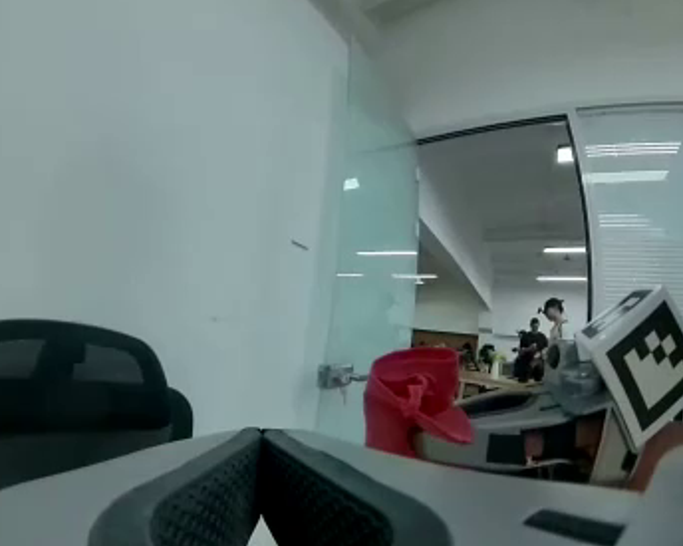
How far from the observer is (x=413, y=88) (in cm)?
187.7

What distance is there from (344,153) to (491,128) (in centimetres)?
104.8

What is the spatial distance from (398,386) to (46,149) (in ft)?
2.138

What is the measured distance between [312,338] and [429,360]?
33.67 inches

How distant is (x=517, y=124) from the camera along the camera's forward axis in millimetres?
1619

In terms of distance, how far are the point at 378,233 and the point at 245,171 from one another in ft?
2.472

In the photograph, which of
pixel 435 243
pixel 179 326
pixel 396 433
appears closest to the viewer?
pixel 396 433

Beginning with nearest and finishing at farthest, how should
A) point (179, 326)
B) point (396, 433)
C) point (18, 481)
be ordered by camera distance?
point (396, 433), point (18, 481), point (179, 326)

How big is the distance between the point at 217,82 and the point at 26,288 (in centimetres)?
70.0

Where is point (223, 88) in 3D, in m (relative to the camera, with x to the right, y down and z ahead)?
(-0.300, -0.521, 0.711)

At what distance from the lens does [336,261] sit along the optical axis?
3.753ft

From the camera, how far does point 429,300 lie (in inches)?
252.92

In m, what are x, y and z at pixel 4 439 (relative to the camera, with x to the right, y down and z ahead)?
(-0.463, 0.249, 0.218)

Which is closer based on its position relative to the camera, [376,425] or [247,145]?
[376,425]

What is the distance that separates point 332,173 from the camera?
45.31 inches

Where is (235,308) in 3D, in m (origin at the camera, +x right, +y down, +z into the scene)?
(-0.273, 0.094, 0.739)

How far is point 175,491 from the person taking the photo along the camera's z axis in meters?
0.056

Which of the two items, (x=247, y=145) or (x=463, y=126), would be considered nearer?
(x=247, y=145)

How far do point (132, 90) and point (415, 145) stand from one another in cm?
175.1

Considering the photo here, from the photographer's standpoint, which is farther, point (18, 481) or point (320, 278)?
point (320, 278)

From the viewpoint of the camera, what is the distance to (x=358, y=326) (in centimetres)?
122.5

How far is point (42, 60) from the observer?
0.318m

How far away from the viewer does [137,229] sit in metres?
0.516
